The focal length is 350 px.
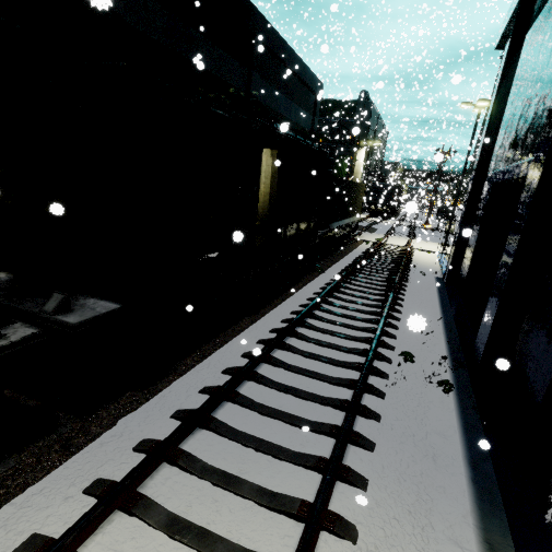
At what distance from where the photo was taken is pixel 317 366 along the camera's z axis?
7335mm

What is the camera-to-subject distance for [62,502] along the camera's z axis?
12.6ft

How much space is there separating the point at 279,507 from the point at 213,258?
16.9 ft

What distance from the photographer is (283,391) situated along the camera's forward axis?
6.25 metres

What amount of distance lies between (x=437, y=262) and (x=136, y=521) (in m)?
21.9

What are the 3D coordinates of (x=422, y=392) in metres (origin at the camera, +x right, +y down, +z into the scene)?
(2.99, 2.39, 6.89)

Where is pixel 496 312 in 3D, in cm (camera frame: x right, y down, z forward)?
(448, 75, 691)

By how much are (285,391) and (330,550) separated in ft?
9.42

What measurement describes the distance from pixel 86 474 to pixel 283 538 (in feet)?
8.28

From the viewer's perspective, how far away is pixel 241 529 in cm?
367

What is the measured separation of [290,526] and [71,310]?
13.7 feet

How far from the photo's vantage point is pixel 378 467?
472 cm

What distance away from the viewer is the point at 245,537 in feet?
11.8

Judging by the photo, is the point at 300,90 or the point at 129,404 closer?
the point at 129,404

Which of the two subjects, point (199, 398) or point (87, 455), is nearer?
point (87, 455)

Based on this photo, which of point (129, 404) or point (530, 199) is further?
point (530, 199)

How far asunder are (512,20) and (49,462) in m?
18.0

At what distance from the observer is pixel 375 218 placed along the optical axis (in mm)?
50565

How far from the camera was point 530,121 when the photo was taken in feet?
32.4

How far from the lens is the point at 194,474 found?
4.28 m

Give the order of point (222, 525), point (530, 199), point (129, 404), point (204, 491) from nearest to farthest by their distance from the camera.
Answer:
point (222, 525) → point (204, 491) → point (129, 404) → point (530, 199)

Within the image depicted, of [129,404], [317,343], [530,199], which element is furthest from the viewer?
[317,343]

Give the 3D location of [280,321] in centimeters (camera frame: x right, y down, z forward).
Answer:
(14, 128, 946)
